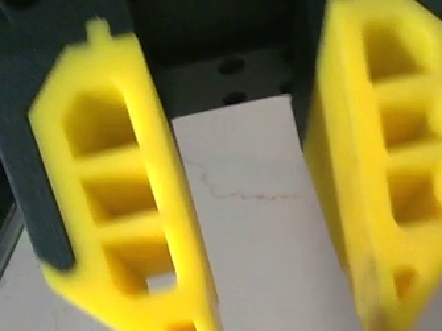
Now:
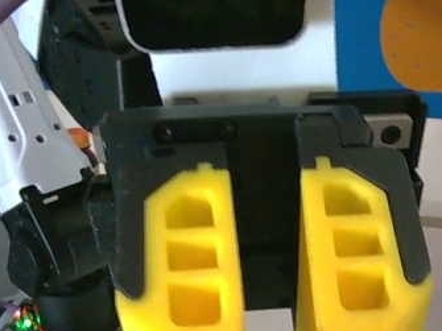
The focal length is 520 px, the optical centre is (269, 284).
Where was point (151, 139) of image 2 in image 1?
moved
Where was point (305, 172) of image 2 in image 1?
moved
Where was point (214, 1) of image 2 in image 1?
moved
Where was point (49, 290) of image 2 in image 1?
out of view
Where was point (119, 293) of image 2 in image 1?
moved
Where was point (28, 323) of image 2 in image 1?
out of view
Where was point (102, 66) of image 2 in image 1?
out of view
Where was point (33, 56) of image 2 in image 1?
out of view
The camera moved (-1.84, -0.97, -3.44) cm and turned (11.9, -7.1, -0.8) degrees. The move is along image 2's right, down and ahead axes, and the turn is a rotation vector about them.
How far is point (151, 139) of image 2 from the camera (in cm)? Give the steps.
Same point in image 1: it moved, so can't triangulate
Depth ≈ 13.7 cm
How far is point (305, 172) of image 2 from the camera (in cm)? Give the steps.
Same point in image 1: it moved, so can't triangulate
Depth ≈ 12.6 cm
